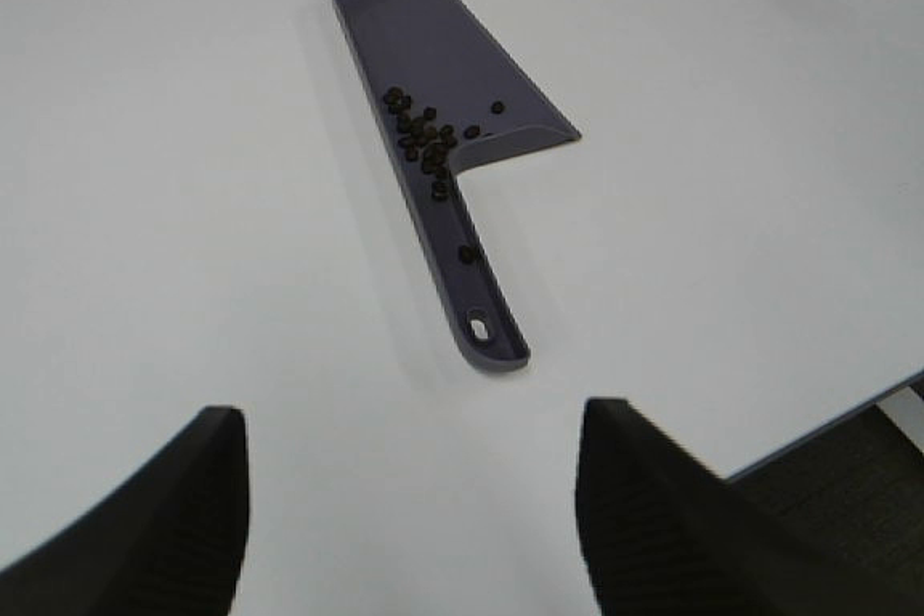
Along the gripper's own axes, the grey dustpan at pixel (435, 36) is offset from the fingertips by 1.0 inches to the right, 0.7 inches up and 17.3 inches forward.
